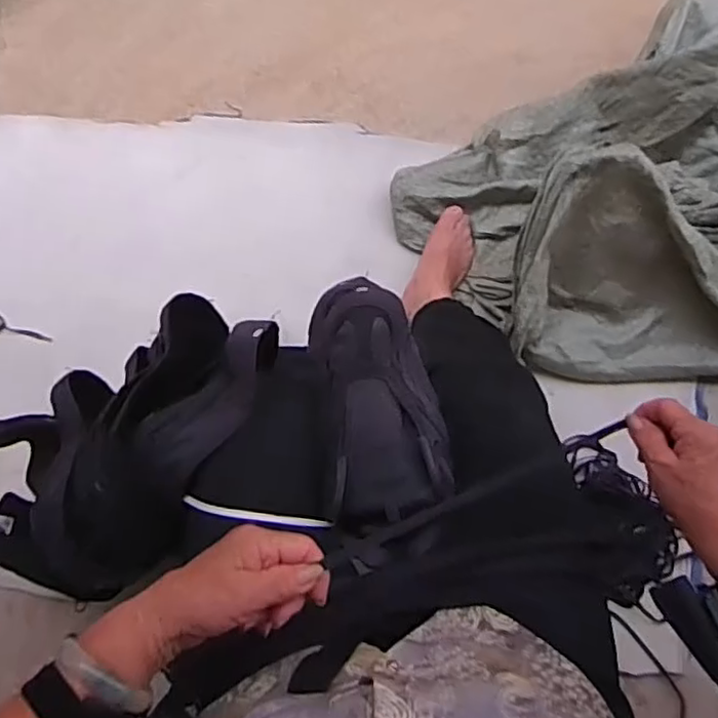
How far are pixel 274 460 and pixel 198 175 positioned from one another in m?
0.68

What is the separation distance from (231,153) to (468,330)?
58.6 centimetres

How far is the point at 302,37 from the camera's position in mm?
1195

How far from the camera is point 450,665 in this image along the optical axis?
1.498 feet

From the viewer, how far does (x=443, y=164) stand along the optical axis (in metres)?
1.07

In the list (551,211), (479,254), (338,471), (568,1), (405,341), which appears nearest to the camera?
(338,471)

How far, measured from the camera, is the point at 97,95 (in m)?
1.17

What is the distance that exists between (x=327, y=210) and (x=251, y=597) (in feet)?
2.63

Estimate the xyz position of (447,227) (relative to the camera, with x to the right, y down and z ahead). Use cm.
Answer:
(13.7, -20.3, 101.3)

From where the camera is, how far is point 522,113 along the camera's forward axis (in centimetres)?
105.1

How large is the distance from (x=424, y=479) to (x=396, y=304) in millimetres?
172

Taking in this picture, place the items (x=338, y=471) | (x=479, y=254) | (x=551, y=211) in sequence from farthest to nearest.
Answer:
(x=479, y=254)
(x=551, y=211)
(x=338, y=471)

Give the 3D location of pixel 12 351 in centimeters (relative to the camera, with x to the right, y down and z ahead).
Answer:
(-54.7, -1.2, 103.9)

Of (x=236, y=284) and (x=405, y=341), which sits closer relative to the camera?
(x=405, y=341)

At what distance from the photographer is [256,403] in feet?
1.94

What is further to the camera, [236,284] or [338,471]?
[236,284]

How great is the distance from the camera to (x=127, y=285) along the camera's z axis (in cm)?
108.0

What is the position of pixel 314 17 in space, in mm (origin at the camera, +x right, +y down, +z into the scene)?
(-82, -624, 1203)

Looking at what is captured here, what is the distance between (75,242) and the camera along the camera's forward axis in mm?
1077

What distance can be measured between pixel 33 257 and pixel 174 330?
544 mm

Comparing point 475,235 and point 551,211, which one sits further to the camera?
point 475,235

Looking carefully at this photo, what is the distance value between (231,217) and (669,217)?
668mm

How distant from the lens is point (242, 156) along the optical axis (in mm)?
1120
